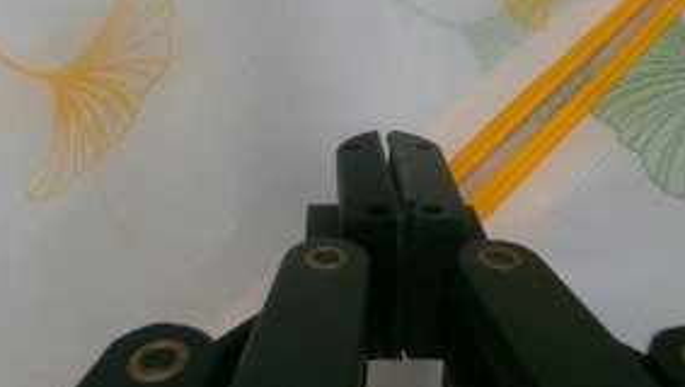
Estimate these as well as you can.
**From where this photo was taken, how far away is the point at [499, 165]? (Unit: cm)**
Around 11.8 centimeters.

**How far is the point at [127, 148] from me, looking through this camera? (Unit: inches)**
About 4.8 inches.

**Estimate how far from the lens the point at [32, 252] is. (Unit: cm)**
It's roughly 11.8 centimeters from the lens.

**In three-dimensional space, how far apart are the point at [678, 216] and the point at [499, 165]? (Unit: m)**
0.039 meters or so.

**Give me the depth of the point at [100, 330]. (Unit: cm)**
Looks like 11.2 centimeters.

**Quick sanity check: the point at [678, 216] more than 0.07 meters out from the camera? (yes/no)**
yes

